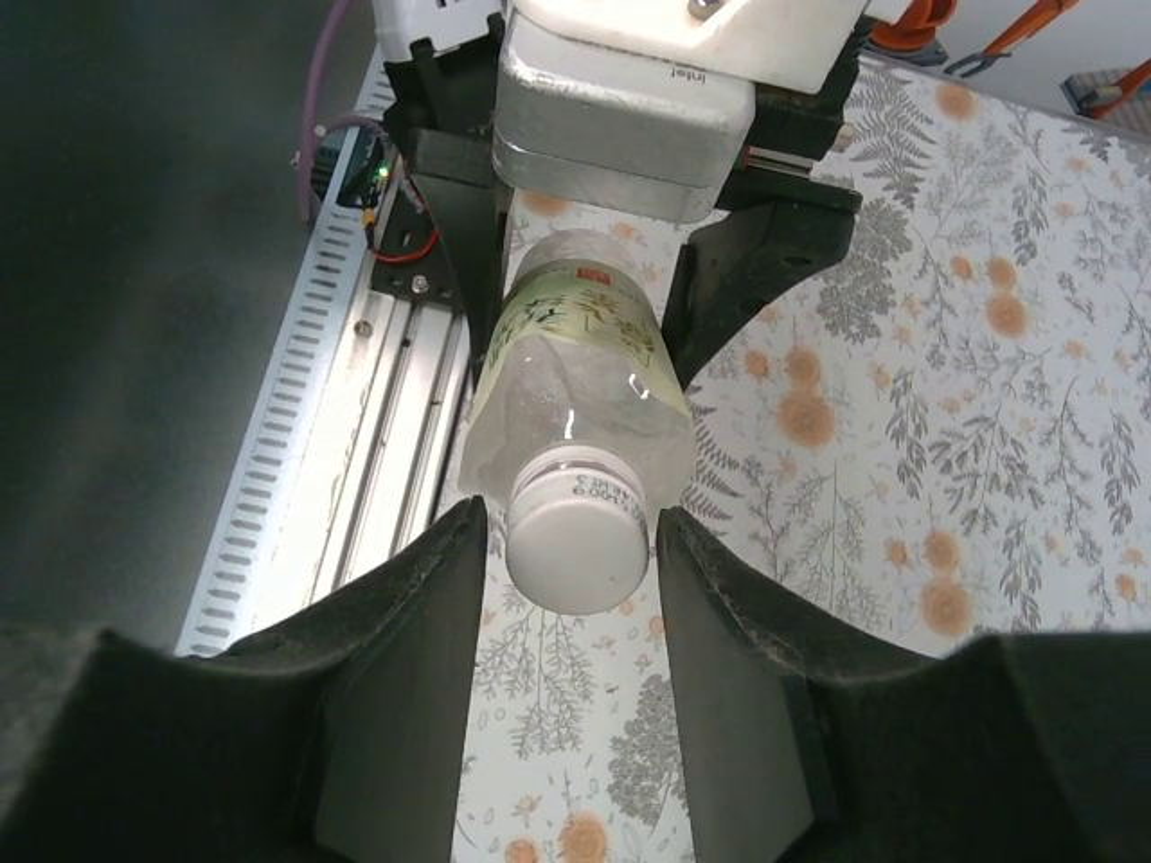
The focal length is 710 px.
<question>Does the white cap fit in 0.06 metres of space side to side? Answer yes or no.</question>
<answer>Yes</answer>
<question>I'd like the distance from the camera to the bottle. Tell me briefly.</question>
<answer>Somewhere near 0.159 metres.</answer>
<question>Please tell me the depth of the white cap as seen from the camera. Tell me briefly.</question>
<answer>Depth: 0.140 metres.</answer>
